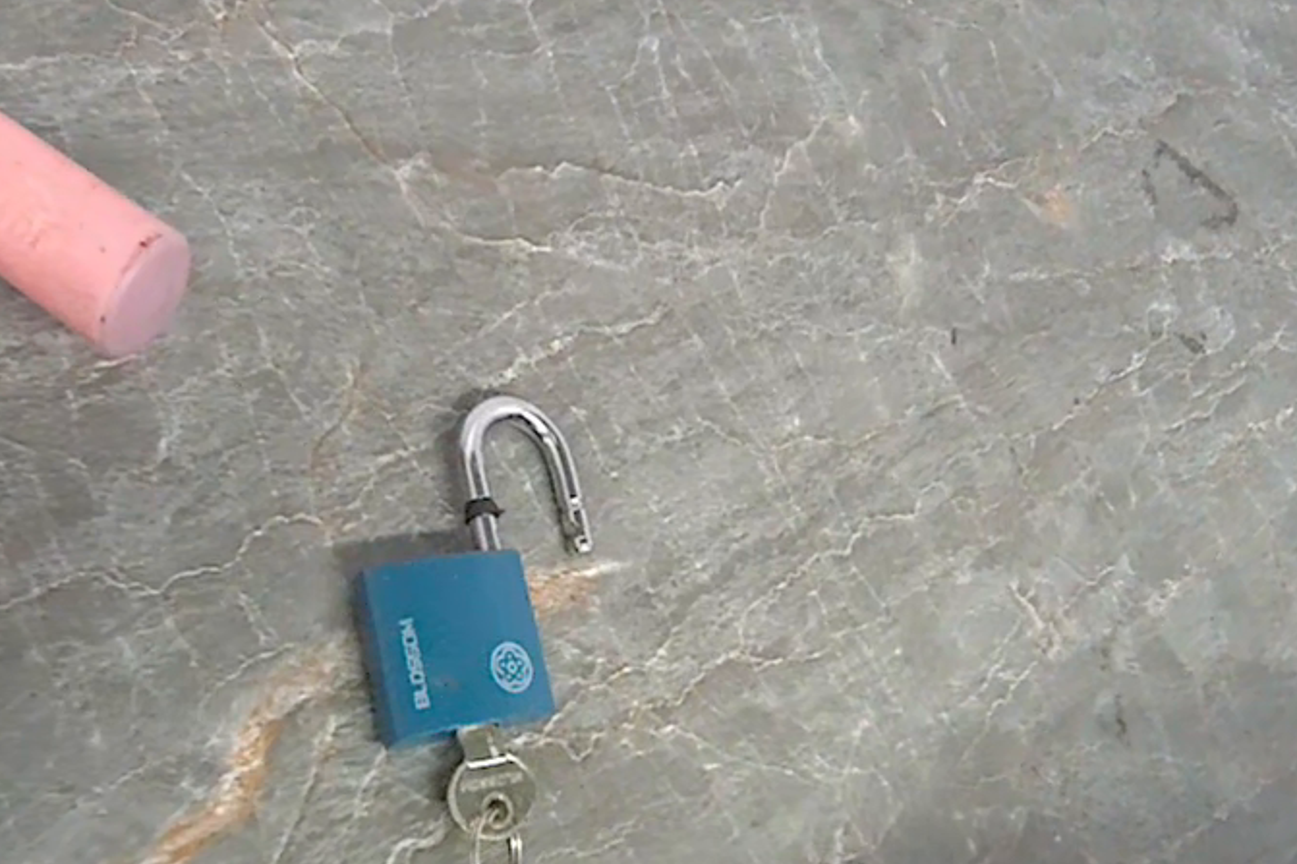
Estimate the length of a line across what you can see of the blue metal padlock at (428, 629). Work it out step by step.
Actual size ≈ 3.9 cm
Opposite edges: (359, 615), (543, 654)
Apparent size = √((543 − 359)² + (654 − 615)²) = 188 px
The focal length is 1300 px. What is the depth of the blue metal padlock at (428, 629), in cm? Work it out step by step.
Depth = focal length × actual size / apparent size = 1300 × 3.9 / 188 = 27.0 cm
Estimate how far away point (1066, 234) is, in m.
0.424
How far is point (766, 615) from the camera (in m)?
0.323
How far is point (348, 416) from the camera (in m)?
0.289
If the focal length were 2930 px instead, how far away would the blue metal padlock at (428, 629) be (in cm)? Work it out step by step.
Depth = focal length × actual size / apparent size = 2930 × 3.9 / 188 = 60.8 cm
